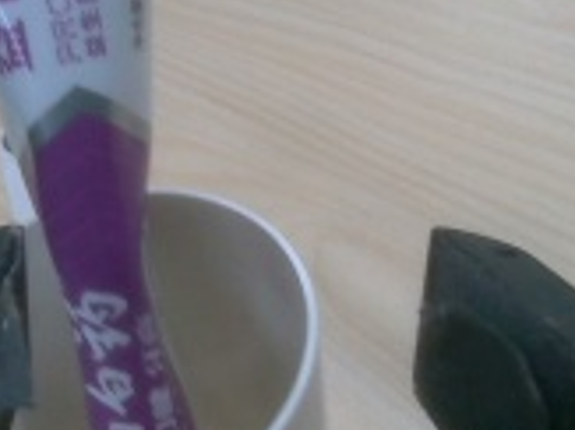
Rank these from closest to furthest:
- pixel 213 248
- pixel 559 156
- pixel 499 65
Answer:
pixel 213 248, pixel 559 156, pixel 499 65

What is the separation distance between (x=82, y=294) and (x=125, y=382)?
1.8 cm

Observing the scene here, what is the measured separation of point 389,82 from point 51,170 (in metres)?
0.24

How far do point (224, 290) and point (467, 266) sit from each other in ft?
0.26

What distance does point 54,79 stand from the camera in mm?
117

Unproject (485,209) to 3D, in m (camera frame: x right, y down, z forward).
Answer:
(0.066, -0.002, 0.280)

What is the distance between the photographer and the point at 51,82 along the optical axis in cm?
11.7

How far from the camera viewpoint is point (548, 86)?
1.062 feet

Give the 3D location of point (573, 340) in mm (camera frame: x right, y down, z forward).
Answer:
(26, 12, 77)

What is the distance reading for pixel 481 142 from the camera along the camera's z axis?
305 millimetres

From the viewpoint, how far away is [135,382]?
0.437ft

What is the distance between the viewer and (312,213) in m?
0.29

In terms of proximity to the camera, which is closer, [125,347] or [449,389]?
[449,389]

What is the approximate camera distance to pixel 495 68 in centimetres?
33.6

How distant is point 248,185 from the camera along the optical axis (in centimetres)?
30.4

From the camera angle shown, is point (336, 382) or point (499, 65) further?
point (499, 65)

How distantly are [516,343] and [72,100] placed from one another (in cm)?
7.4

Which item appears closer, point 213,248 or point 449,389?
point 449,389

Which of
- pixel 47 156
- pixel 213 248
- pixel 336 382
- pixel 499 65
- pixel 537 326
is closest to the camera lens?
pixel 537 326

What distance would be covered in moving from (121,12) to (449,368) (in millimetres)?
72

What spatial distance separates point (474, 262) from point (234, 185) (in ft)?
0.71

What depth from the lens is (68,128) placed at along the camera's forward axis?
12.0cm

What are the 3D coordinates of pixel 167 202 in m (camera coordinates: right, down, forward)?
(-0.025, -0.003, 0.158)
